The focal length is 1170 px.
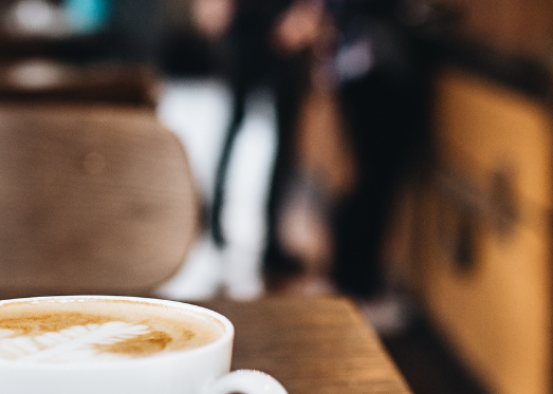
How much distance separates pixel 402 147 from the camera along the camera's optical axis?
3.60m

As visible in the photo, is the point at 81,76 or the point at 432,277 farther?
the point at 432,277

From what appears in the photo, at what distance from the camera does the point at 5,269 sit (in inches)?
46.9

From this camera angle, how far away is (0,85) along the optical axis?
6.92 feet

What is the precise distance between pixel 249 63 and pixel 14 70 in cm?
166

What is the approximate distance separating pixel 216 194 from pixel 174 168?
324 centimetres

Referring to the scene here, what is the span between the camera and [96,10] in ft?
16.6

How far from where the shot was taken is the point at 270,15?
13.3ft

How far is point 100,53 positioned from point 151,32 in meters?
1.21

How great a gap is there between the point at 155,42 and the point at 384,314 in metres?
2.04

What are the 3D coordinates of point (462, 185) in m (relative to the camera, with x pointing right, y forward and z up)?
(0.50, 3.16, 0.03)

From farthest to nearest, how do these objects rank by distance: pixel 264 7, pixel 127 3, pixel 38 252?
pixel 127 3, pixel 264 7, pixel 38 252

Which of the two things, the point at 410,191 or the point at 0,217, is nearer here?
the point at 0,217

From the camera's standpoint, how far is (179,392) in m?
0.43

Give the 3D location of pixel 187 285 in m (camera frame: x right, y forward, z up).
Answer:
(-0.30, 3.91, -0.30)

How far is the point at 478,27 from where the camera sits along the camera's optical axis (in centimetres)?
326

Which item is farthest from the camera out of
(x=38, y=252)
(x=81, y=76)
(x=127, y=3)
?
(x=127, y=3)

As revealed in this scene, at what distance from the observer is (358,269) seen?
3714 millimetres

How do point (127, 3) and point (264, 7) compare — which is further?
point (127, 3)

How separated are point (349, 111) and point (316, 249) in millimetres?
943

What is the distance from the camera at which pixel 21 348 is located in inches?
17.7

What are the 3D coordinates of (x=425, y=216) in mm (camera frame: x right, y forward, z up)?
(458, 3621, -59)
